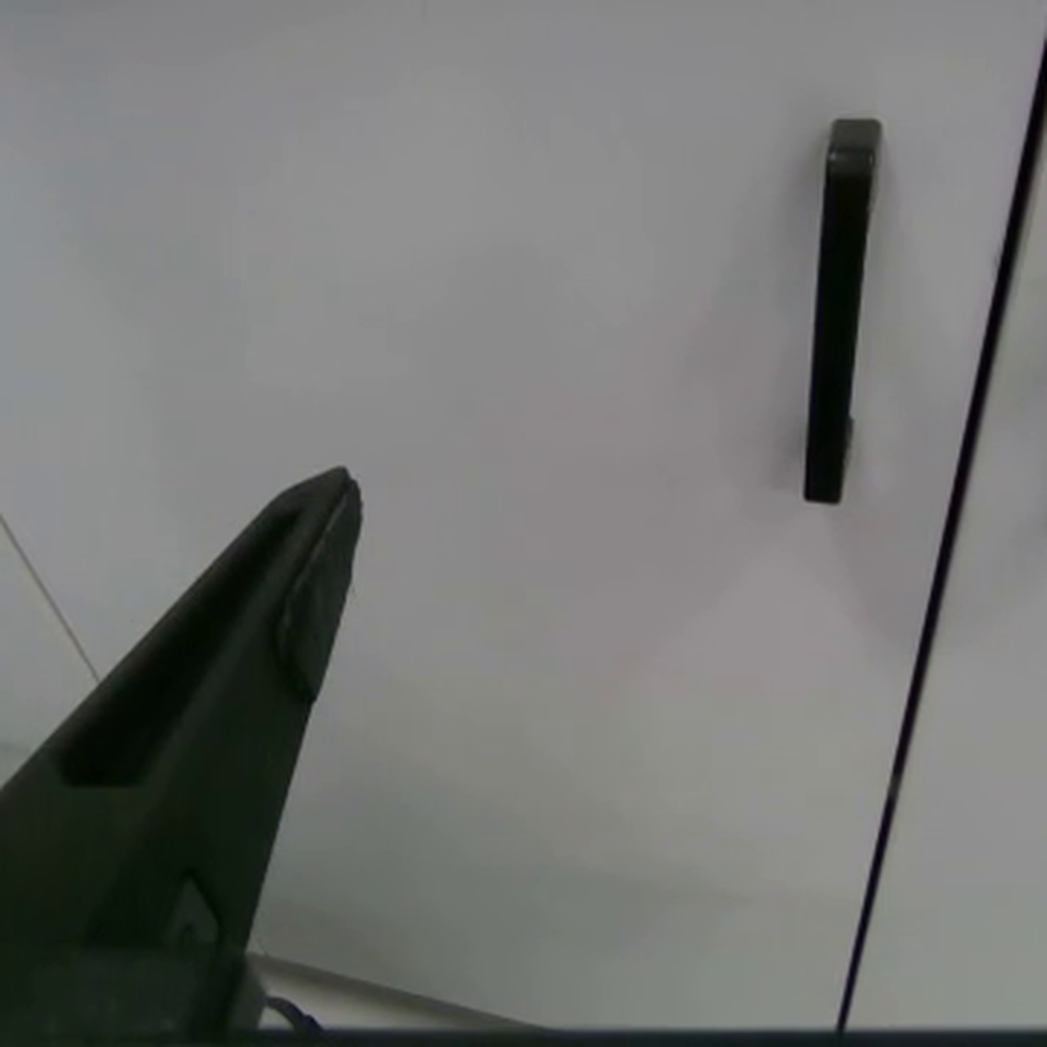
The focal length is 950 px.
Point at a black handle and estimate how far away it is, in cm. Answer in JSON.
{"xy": [856, 132], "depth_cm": 22.1}
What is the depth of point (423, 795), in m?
0.454
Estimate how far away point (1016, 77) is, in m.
0.211
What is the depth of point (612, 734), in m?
0.387
